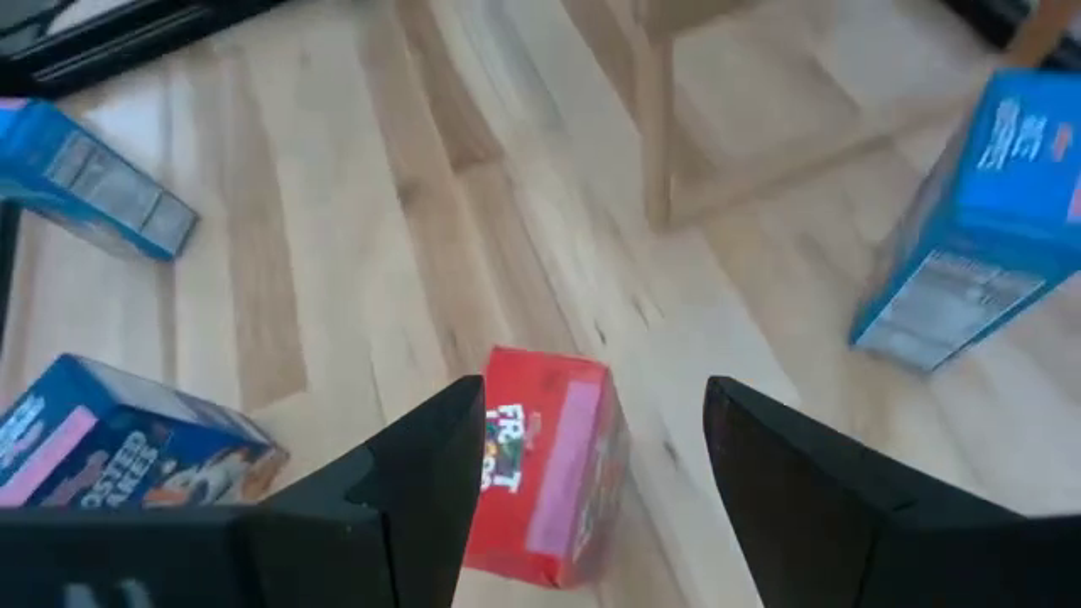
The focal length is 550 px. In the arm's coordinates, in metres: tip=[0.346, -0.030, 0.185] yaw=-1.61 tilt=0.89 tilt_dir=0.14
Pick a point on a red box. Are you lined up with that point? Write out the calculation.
Red box: pixel (558, 445)
Going straight down, the gripper lands at: (649, 532)
Gap right in the image ≈ -0.023 m
Gap up in the image ≈ 0.014 m
Image right, in the arm's axes = (cos(yaw), sin(yaw)) = (cos(-1.61), sin(-1.61)) = (-0.039, -0.999)
Image up, in the arm's axes = (-sin(yaw), cos(yaw)) = (0.999, -0.039)
Move = gap right · image right + gap up · image up = -0.023 · (-0.039, -0.999) + 0.014 · (0.999, -0.039) = (0.015, 0.022) m
Target = tip + move = (0.346, -0.030) + (0.015, 0.022) = (0.361, -0.008) m
Length of the move = √(0.015² + 0.022²) = 0.027 m
Lined up (within 0.02 m)? 0.027 ≥ 0.02, so no
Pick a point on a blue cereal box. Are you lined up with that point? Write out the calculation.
Blue cereal box: pixel (70, 178)
Going straight down, the gripper lands at: (649, 532)
Gap right in the image ≈ -0.330 m
Gap up in the image ≈ 0.197 m
Image right, in the arm's axes = (cos(yaw), sin(yaw)) = (cos(-1.61), sin(-1.61)) = (-0.039, -0.999)
Image up, in the arm's axes = (-sin(yaw), cos(yaw)) = (0.999, -0.039)
Move = gap right · image right + gap up · image up = -0.330 · (-0.039, -0.999) + 0.197 · (0.999, -0.039) = (0.210, 0.322) m
Target = tip + move = (0.346, -0.030) + (0.210, 0.322) = (0.556, 0.292) m
Length of the move = √(0.210² + 0.322²) = 0.384 m
Lined up (within 0.02 m)? 0.384 ≥ 0.02, so no
